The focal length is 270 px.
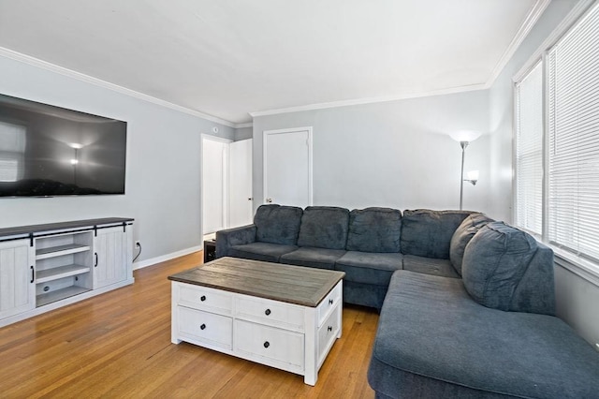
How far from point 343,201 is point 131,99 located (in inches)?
129

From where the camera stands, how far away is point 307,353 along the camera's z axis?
5.31 feet

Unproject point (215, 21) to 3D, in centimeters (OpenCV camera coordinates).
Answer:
(-66, -140, 216)

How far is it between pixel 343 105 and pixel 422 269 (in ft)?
8.89

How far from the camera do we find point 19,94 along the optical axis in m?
2.68

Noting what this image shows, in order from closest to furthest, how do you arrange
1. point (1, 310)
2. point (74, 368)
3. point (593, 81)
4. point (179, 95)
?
point (593, 81) → point (74, 368) → point (1, 310) → point (179, 95)

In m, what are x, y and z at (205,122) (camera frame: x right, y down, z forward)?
(-1.69, -1.39, 4.93)

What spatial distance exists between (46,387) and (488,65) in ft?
14.9

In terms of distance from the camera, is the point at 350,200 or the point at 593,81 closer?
the point at 593,81

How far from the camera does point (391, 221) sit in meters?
3.07

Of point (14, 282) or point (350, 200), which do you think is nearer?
point (14, 282)

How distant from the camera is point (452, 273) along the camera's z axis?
7.66ft

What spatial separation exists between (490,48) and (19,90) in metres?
4.57

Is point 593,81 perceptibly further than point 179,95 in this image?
No

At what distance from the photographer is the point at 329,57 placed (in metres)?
2.78

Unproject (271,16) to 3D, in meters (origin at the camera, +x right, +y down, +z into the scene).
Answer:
(-0.21, -1.41, 2.11)

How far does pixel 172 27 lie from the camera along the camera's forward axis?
2238 millimetres

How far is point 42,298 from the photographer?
104 inches

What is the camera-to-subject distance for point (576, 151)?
155 cm

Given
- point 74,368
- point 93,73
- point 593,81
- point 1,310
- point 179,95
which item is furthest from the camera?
point 179,95

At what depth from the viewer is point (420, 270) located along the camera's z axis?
7.96ft

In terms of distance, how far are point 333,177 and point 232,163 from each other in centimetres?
230

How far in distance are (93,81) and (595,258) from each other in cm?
467
